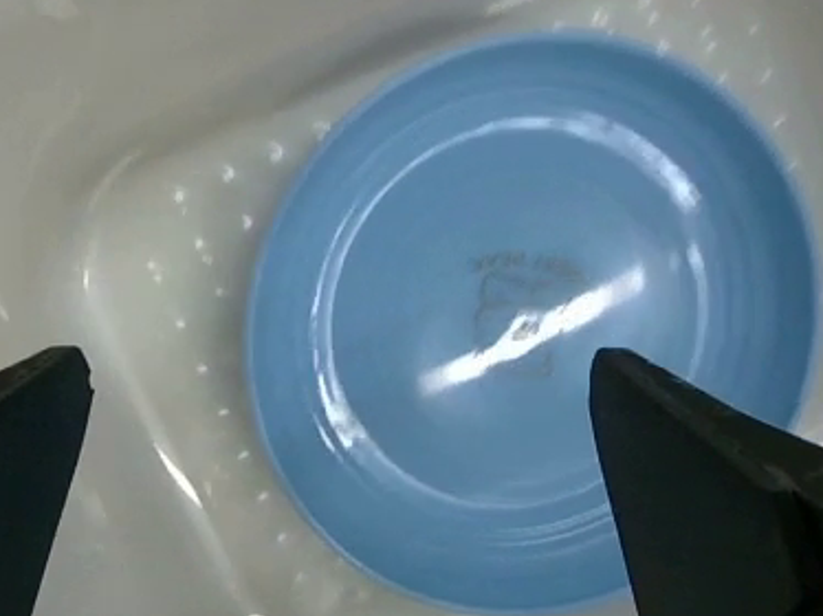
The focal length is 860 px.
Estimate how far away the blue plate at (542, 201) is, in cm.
29.9
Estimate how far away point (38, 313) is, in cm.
28.6
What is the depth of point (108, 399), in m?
0.293
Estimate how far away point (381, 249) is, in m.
0.290
